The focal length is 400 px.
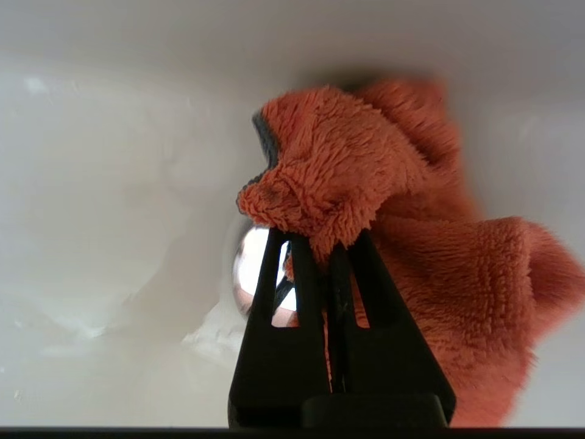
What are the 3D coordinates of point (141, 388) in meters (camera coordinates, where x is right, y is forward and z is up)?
(-0.081, 0.209, -0.091)

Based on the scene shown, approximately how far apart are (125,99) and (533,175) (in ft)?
0.599

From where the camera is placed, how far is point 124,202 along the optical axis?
192 mm

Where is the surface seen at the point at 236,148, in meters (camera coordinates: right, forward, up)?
(-0.026, 0.185, 0.033)

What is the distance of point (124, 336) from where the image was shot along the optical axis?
0.204m

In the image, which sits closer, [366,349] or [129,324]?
[366,349]

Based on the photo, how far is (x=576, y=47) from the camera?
0.486 feet

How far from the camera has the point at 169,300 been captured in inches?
7.93

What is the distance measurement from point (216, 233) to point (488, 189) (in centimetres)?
12.5

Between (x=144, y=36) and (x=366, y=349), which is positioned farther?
(x=144, y=36)

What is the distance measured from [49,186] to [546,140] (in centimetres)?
22.5

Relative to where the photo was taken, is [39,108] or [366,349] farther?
[39,108]

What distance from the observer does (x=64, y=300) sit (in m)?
0.200

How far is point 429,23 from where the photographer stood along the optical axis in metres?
0.148

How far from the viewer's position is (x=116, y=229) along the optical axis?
0.194m

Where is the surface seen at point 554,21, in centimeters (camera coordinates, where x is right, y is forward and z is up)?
(9.0, 14.0, 6.8)

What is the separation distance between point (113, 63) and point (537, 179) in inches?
7.46

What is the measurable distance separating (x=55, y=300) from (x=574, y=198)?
247 mm

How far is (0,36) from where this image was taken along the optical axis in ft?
0.535

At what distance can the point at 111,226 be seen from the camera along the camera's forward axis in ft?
0.638

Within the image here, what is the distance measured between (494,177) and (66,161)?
197 mm
